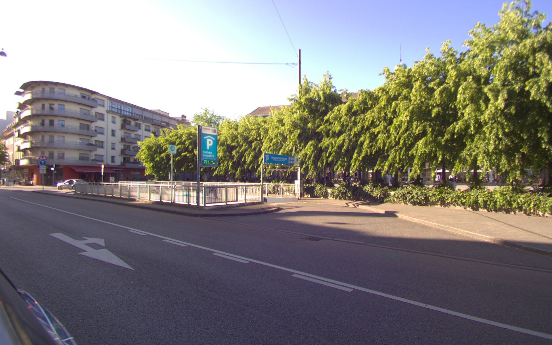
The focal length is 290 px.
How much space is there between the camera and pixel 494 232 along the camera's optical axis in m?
7.81

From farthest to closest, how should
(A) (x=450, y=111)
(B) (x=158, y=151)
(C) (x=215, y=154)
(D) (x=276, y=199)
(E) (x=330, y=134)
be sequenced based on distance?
(B) (x=158, y=151) → (D) (x=276, y=199) → (E) (x=330, y=134) → (C) (x=215, y=154) → (A) (x=450, y=111)

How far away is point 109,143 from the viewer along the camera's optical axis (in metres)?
61.5

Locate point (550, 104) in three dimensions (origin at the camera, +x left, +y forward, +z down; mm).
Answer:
(-9600, 9861, -2249)

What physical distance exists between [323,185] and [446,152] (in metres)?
10.3

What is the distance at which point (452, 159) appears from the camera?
13204 mm

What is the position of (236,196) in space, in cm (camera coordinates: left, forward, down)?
(182, 1494, 127)

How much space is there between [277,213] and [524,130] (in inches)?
389

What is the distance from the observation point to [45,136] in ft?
169

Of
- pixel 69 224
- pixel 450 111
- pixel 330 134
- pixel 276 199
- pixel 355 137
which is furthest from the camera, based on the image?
pixel 276 199

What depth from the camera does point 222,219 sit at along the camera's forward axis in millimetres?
11395

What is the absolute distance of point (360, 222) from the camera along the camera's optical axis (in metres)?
10.2

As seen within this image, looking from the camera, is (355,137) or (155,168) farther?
(155,168)

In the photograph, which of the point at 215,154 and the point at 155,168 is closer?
the point at 215,154

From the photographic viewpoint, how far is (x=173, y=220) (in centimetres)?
1103

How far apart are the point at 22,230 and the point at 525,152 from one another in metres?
18.9

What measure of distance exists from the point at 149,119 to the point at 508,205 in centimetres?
7559

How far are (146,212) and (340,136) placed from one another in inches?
469

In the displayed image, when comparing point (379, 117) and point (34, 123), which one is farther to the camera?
point (34, 123)

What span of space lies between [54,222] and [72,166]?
5152 centimetres

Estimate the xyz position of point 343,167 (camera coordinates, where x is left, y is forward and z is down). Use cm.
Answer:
(-449, 1799, -25)

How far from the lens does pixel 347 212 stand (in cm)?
1287

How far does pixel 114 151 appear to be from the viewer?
62929 millimetres
